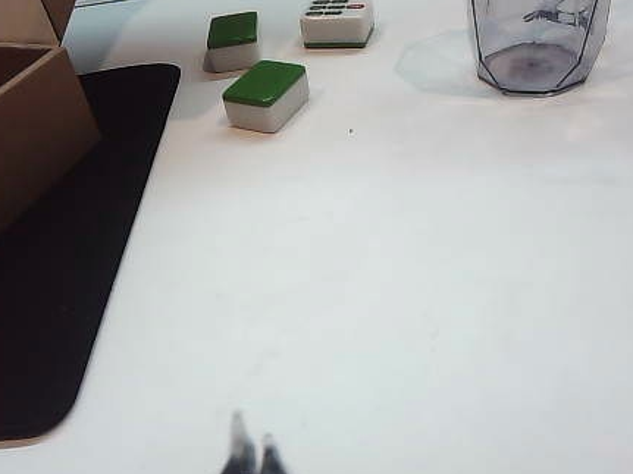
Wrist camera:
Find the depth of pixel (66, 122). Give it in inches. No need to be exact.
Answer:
14 inches
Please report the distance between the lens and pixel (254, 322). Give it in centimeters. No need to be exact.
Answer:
27 centimeters
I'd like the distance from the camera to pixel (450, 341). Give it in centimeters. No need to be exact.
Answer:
25 centimeters
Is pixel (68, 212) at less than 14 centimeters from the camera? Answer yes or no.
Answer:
no
